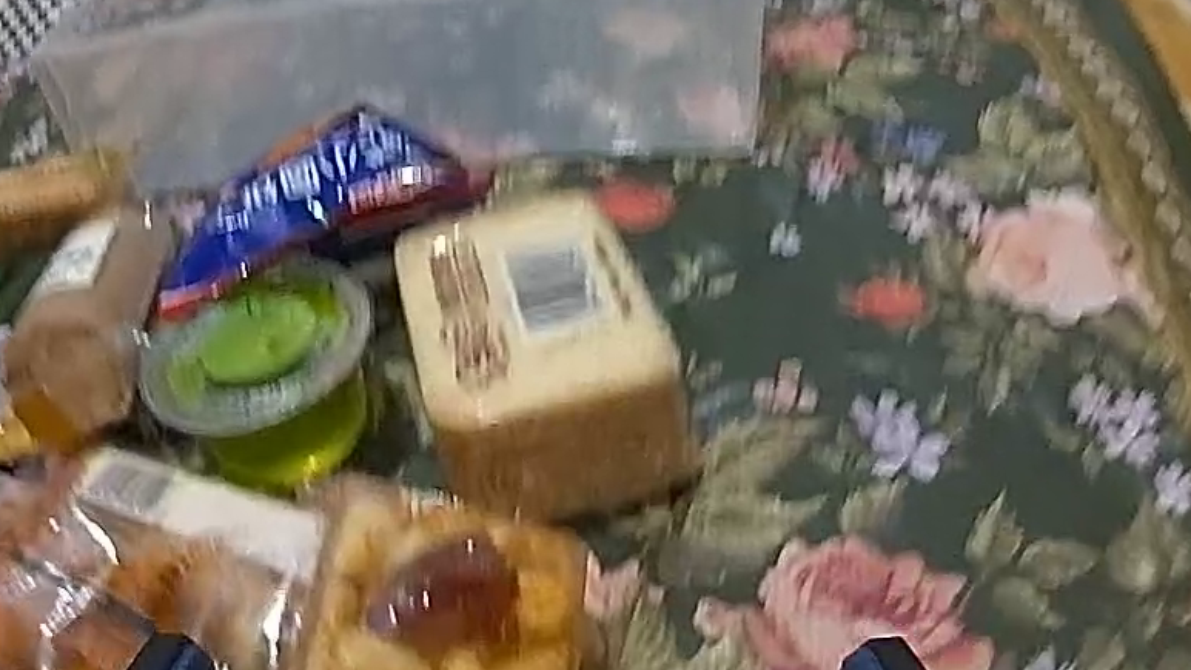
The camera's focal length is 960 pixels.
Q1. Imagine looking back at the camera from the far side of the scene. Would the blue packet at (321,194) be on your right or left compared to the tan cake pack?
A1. right

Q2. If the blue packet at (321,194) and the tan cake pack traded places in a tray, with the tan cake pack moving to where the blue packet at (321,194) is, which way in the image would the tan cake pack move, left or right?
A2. left

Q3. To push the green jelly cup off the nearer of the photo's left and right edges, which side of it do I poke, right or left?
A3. right

